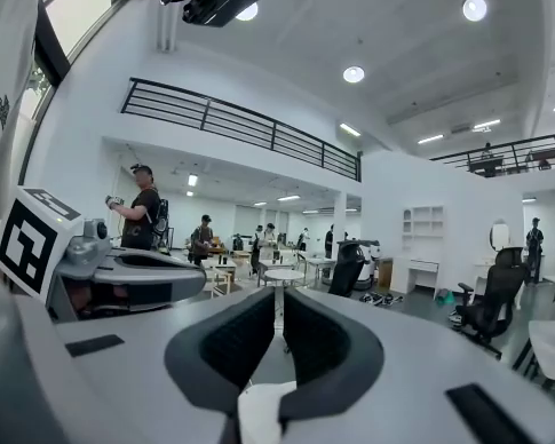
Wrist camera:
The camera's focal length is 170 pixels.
Prompt: the depth at the railed balcony at (237,118), in feet?
Response: 10.5

